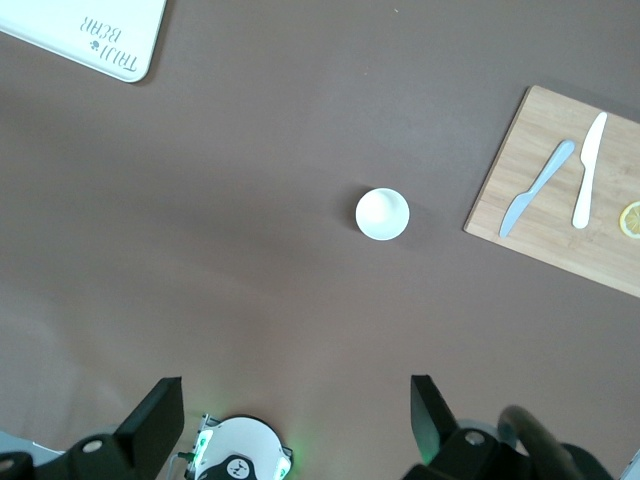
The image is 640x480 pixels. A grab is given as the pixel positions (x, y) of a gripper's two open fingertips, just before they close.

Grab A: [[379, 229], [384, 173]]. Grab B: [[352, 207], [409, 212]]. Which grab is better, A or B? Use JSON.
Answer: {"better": "B", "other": "finger_hits_object"}

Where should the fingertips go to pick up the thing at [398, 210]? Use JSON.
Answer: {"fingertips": [[354, 221], [408, 199]]}

